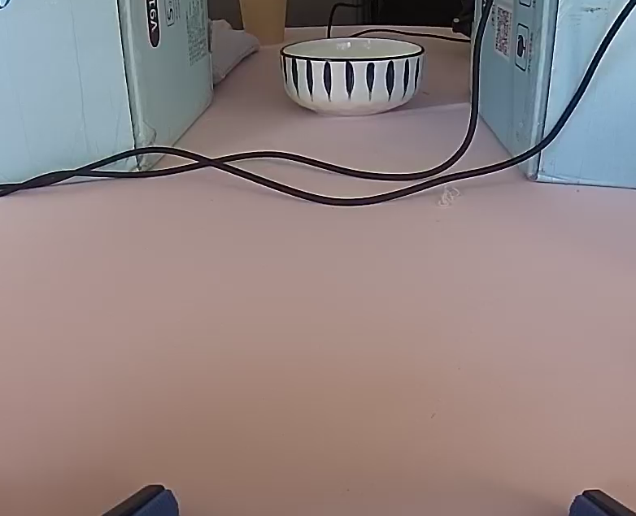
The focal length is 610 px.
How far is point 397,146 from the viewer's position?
387 mm

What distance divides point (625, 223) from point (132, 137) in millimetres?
284

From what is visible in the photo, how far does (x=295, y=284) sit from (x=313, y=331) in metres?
0.03

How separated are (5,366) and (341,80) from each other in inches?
11.95

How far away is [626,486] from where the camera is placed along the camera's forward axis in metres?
0.14

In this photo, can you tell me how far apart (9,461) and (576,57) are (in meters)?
0.32

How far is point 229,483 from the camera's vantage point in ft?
0.51

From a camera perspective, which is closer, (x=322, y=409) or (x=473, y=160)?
(x=322, y=409)

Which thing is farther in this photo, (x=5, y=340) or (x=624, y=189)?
(x=624, y=189)

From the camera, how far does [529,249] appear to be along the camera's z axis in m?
0.27

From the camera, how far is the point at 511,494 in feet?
0.48

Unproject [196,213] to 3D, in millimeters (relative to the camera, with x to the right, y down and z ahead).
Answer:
(-63, -24, 312)

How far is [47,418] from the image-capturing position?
0.18 m

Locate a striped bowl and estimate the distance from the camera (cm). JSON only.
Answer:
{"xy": [351, 72], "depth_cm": 42.0}

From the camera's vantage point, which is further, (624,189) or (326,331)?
(624,189)

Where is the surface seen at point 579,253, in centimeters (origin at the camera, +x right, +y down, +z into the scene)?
(11.9, -0.5, 26.1)

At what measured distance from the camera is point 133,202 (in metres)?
0.33

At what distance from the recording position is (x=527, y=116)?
1.075ft
